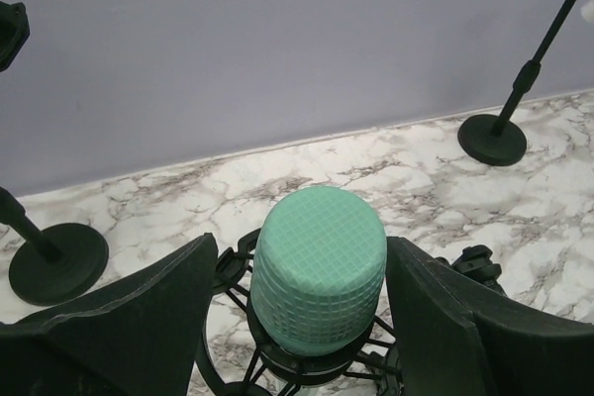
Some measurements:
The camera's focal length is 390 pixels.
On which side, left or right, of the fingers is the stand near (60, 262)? Left.
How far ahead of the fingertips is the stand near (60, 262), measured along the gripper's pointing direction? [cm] 15.8 cm.
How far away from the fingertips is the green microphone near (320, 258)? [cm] 4.5 cm.
